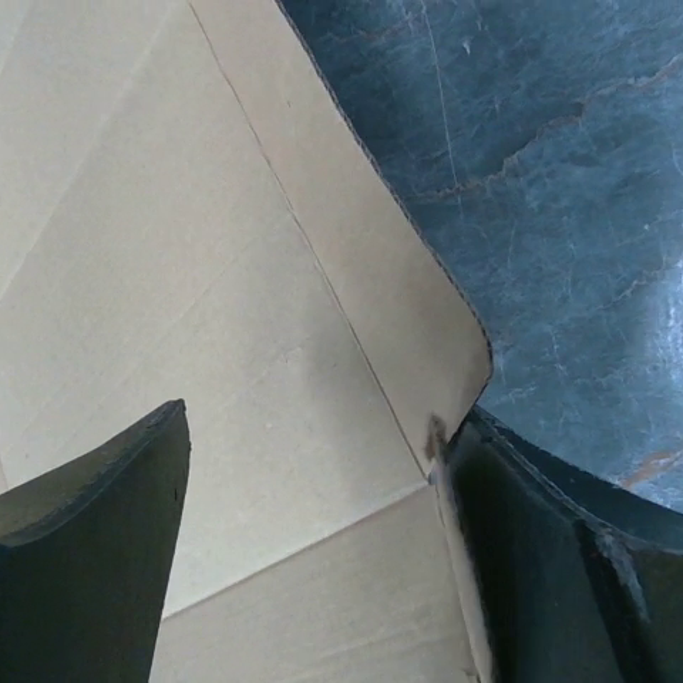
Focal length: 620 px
Q: Sideways adjustment for the cardboard located at (86,160)?
A: To be in line with the cardboard located at (86,160), the fingertips should slide 10.7 cm left.
Q: How far in front of the end effector tip, along its axis, is the cardboard located at (86,160)?
A: Projected onto the approach axis, the distance from the fingertips to the cardboard located at (86,160) comes to 15.9 cm.
